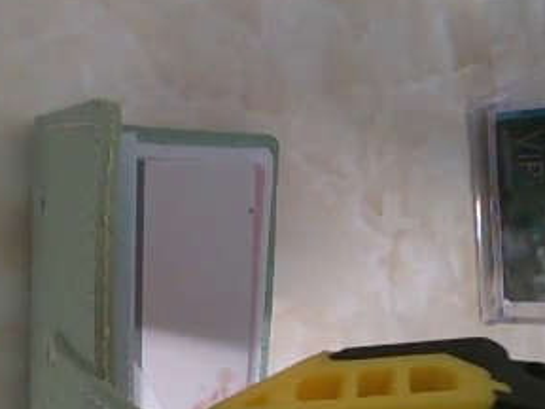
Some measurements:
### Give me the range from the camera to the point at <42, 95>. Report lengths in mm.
I'd estimate 184 millimetres.

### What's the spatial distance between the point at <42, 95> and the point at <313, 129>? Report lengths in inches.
Looks like 4.1 inches.

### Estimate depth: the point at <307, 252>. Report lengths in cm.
26.3 centimetres.

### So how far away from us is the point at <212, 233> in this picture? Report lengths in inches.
The camera is 8.7 inches from the point at <212, 233>.

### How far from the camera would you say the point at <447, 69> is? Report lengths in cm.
That's 31.7 centimetres.

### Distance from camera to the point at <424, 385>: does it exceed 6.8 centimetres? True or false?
true

